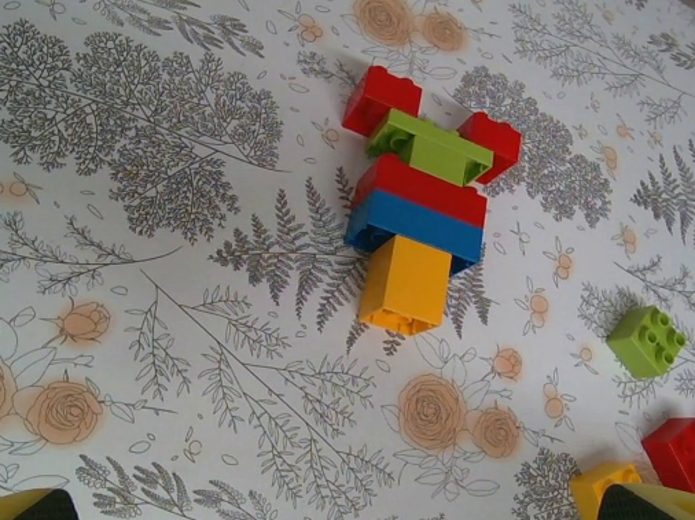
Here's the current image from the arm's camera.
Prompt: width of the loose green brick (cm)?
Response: 3.8 cm.

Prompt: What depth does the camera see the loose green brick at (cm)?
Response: 31.0 cm.

